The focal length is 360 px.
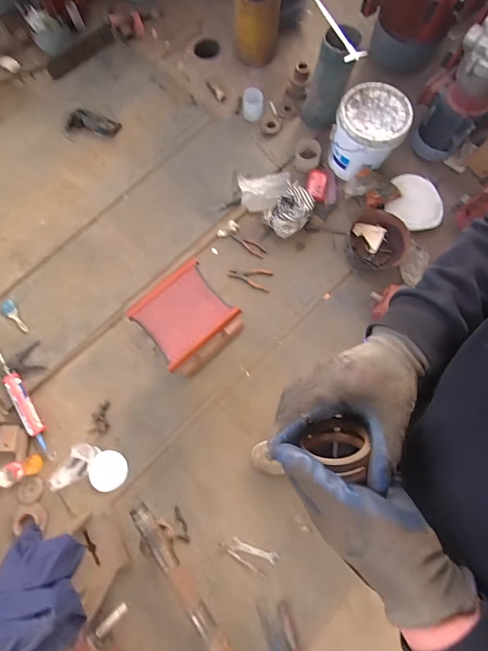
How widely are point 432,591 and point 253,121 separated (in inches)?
68.54

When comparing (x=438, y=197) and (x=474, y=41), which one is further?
(x=438, y=197)

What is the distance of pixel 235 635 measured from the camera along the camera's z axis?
128.4cm

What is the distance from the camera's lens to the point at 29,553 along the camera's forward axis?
1.00 m

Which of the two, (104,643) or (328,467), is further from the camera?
(104,643)

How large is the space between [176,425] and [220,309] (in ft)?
1.69

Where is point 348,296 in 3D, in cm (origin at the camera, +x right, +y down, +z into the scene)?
(43.7, -13.9, 148.8)

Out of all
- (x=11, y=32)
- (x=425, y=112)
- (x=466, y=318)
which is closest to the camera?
(x=466, y=318)

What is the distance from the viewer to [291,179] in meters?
1.54

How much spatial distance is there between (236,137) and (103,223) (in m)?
0.73

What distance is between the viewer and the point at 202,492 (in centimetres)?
140.0

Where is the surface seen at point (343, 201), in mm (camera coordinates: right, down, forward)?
(452, -580, 1549)

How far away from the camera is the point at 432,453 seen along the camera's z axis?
0.38m

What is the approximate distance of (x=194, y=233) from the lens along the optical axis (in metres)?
1.58

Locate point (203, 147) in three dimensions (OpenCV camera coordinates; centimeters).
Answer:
(-19.2, -85.5, 157.8)

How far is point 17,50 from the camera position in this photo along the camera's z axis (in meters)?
1.68

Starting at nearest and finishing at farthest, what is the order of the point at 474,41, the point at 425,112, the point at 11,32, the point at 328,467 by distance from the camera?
the point at 328,467 → the point at 474,41 → the point at 425,112 → the point at 11,32

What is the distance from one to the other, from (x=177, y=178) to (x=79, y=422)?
108.8 centimetres

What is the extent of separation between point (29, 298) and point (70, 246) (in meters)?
0.26

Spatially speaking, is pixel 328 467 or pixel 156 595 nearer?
pixel 328 467

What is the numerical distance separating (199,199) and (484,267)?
4.506 ft

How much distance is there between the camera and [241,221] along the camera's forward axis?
1.52 metres

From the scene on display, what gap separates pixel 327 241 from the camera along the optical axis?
152.4 centimetres
